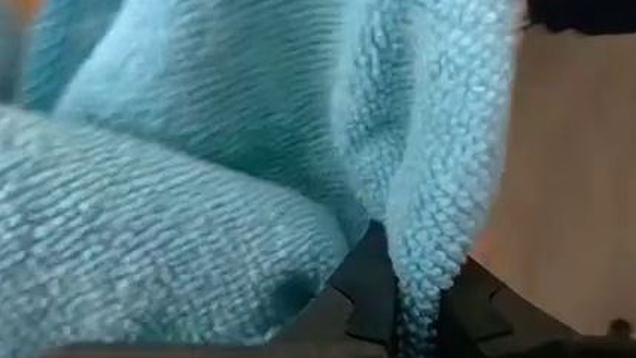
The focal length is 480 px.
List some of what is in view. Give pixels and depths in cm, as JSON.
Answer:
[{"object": "cloth", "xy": [252, 102], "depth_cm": 11.7}]

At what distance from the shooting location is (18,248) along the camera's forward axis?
0.10 metres

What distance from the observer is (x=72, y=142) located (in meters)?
0.10

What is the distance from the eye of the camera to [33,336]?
0.10 metres

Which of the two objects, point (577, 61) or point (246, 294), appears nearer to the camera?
point (246, 294)

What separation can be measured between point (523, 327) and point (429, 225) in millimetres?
25

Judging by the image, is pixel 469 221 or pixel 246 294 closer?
pixel 469 221

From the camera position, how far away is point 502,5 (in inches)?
3.18

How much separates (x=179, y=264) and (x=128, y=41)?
5.1 centimetres

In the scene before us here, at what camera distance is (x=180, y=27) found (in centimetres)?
10.8

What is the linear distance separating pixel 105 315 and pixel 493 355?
0.08 m

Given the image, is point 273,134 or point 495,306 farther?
point 273,134

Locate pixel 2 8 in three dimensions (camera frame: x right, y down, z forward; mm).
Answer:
(-85, -46, 136)

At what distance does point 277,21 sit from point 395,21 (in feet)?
0.10

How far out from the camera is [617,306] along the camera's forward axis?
4.502ft

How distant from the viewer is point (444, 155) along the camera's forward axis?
0.268 feet

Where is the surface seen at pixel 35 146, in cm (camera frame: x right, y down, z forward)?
(-5.5, -0.6, 9.8)

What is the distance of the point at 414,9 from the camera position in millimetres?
85
